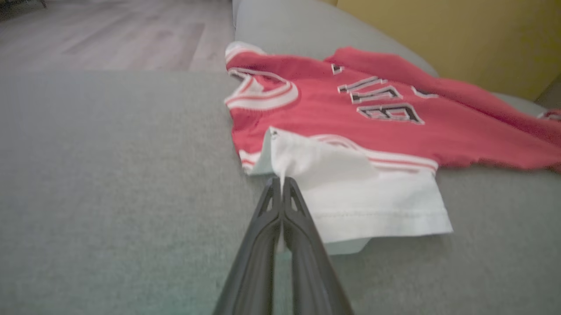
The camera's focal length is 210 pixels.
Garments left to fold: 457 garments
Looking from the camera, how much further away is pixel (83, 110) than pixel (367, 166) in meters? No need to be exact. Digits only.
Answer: 0.05
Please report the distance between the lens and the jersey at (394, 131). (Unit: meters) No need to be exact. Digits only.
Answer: 0.21
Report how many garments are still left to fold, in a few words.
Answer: 457 garments
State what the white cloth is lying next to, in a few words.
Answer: A red jersey with white trim
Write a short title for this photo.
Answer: Gripper Reaching for Laundry
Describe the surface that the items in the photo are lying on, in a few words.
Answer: A flat grey-green fabric surface
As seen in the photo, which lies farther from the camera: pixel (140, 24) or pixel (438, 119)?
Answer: pixel (140, 24)
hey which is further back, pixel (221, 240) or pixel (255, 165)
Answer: pixel (255, 165)
